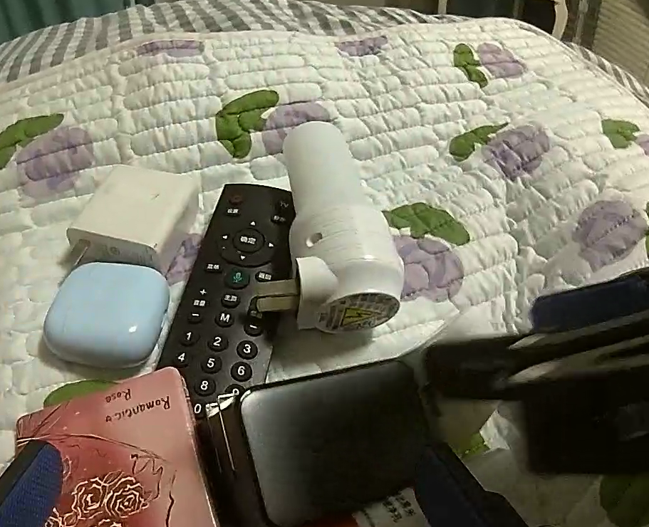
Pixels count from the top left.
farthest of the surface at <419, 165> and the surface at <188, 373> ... The surface at <419, 165>.
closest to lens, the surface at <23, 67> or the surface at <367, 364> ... The surface at <367, 364>.
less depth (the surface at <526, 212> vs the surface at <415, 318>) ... The surface at <415, 318>.
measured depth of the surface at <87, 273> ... 16.6 cm.
